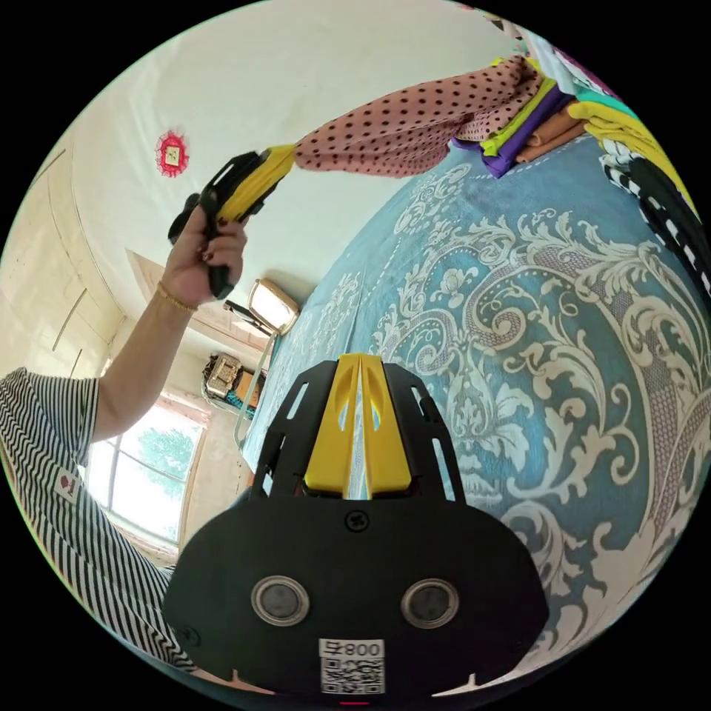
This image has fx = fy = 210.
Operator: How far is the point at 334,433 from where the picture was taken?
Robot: 2.9in.
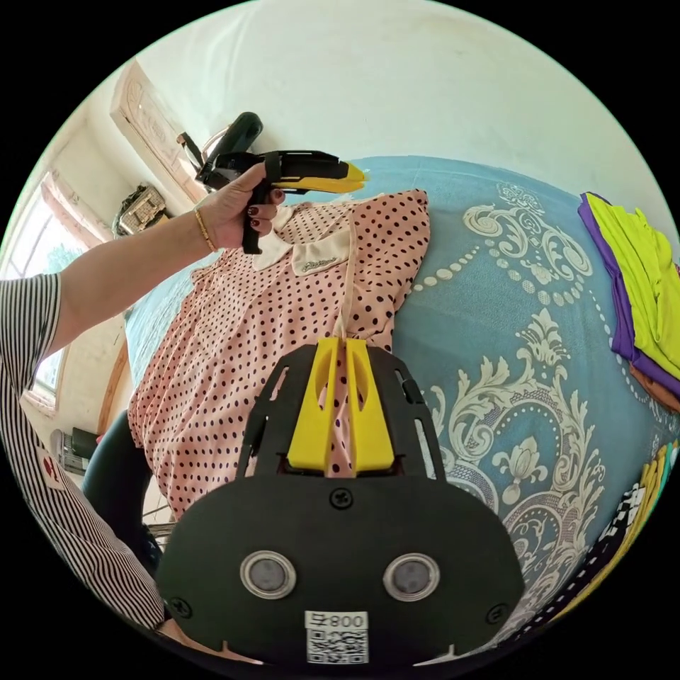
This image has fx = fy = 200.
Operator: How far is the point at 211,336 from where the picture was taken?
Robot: 12.9in.
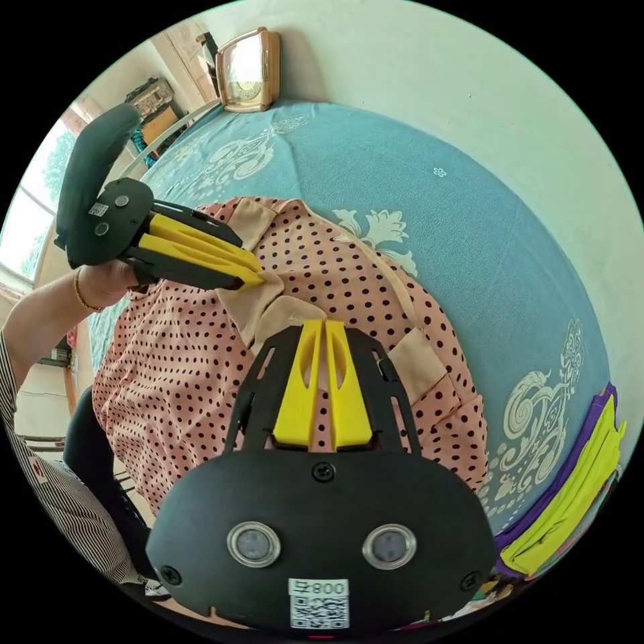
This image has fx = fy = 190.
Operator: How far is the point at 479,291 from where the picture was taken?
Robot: 7.5in.
